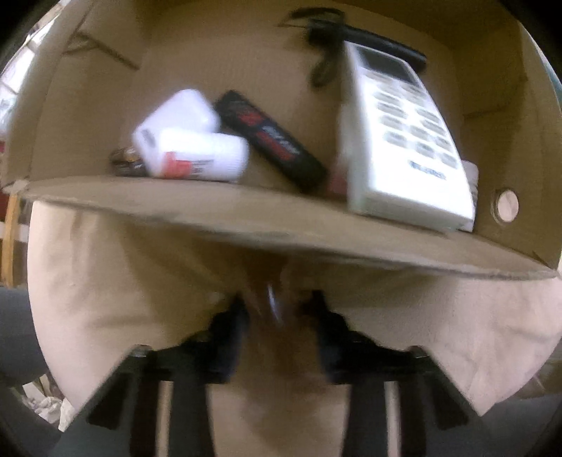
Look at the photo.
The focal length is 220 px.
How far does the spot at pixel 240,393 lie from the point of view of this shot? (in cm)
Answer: approximately 9.7 centimetres
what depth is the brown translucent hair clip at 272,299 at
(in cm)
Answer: approximately 10.6 centimetres
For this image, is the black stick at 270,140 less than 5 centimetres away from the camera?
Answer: nope
